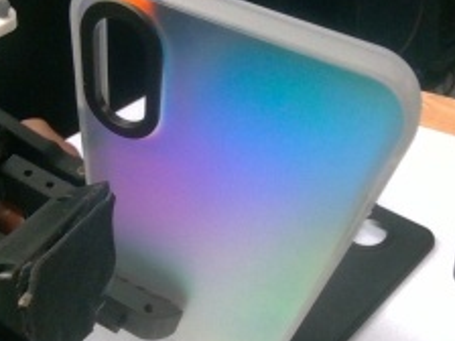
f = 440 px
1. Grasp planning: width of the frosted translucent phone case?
roughly 84 millimetres
